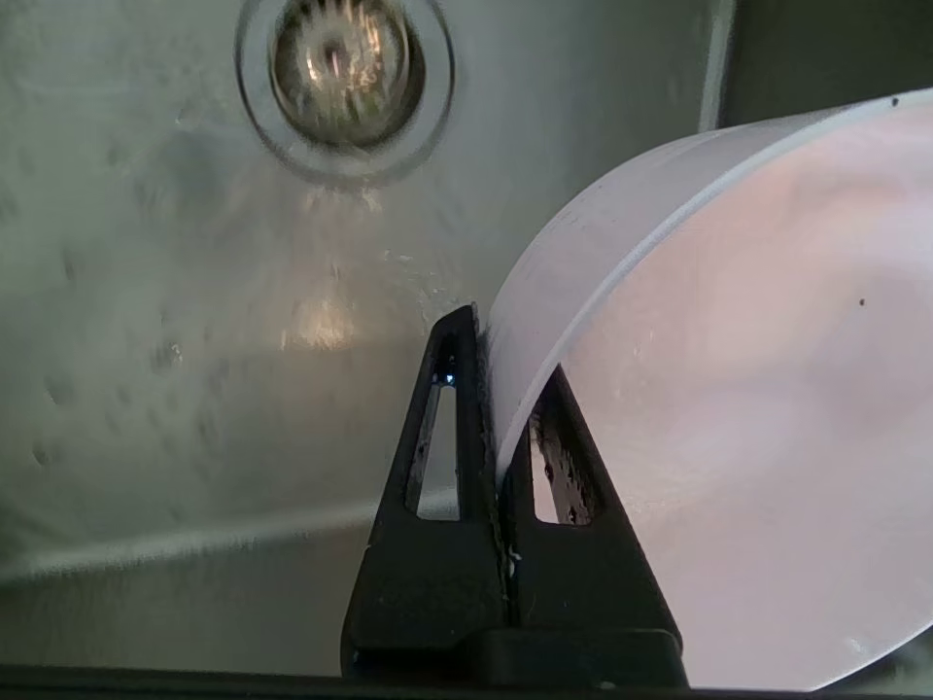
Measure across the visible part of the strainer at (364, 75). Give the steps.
Real span ≈ 8.1 cm
Edge pixels: (271, 75), (423, 75)
Apparent span = 423 - 271 = 152 px
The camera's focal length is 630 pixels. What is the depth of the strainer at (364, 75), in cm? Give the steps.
Distance from the camera = focal length · real span / apparent span = 630 · 8.1 / 152 = 33.6 cm
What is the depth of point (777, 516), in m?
0.19
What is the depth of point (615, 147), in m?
0.39
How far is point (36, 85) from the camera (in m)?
0.29
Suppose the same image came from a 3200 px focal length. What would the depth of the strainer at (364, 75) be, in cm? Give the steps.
Distance from the camera = focal length · real span / apparent span = 3200 · 8.1 / 152 = 170.5 cm
